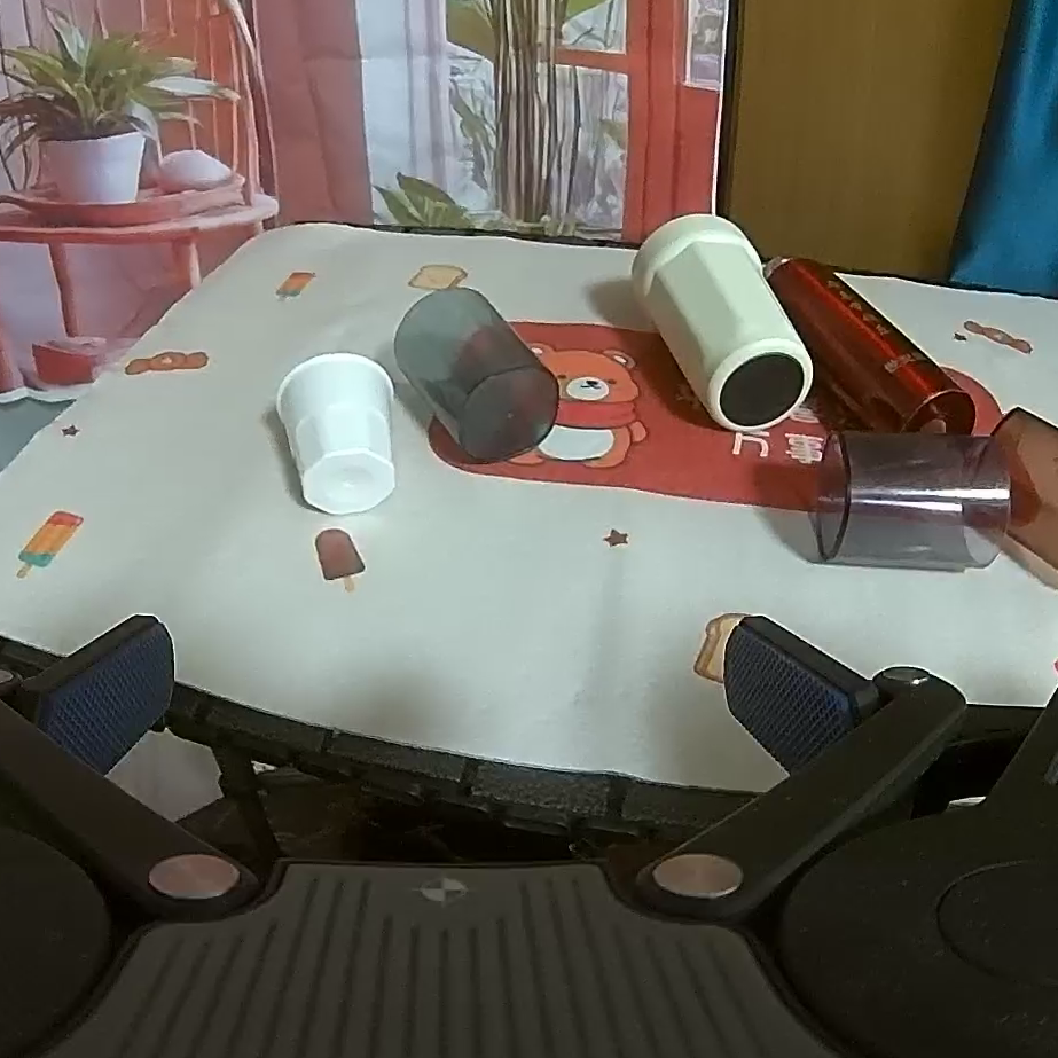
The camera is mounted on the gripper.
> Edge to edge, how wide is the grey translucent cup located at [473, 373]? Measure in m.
It measures about 0.06 meters.
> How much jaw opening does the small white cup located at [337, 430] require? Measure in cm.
6 centimeters or so.
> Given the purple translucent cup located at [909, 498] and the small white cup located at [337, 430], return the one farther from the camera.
My answer is the small white cup.
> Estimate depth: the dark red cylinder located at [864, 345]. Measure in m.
Around 0.48 meters.
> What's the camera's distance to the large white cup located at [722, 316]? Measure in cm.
Looks like 48 centimeters.
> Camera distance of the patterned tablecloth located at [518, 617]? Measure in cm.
Around 39 centimeters.
